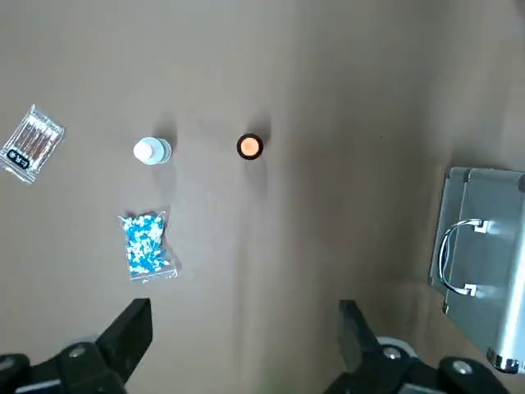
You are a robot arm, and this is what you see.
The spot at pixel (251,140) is four inches above the work surface.
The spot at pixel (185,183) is zero inches above the work surface.
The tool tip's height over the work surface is eighteen inches.
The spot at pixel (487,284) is nine inches above the work surface.
